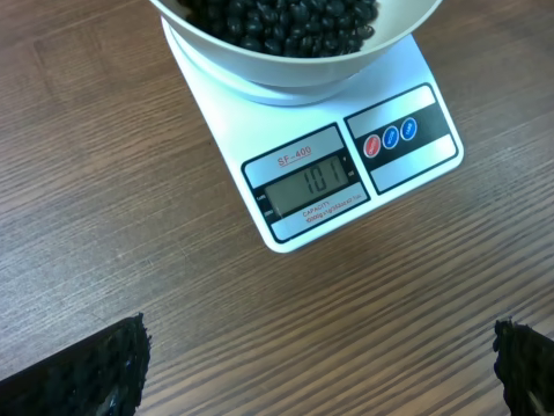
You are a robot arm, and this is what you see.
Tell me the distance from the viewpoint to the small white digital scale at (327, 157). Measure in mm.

~242 mm

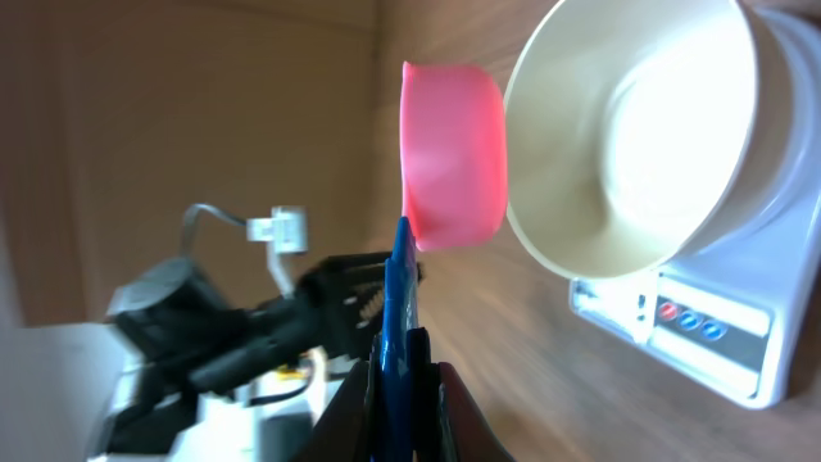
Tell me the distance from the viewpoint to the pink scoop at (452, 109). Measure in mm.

~138 mm

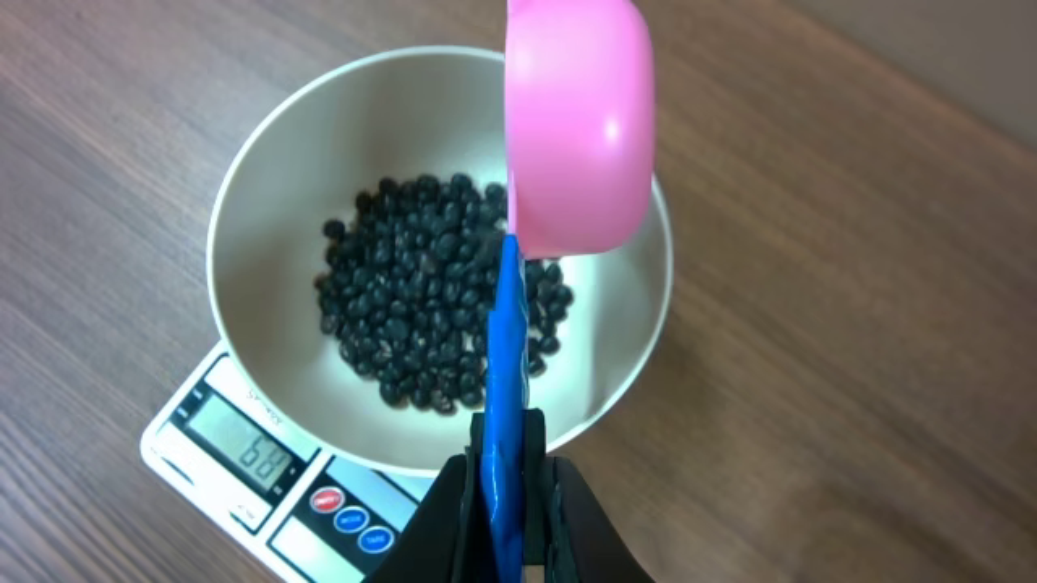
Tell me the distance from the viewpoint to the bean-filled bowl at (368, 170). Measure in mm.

~248 mm

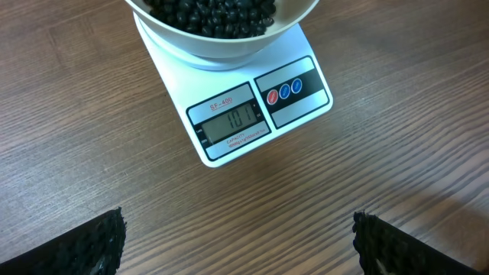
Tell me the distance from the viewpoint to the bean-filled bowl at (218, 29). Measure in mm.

~206 mm

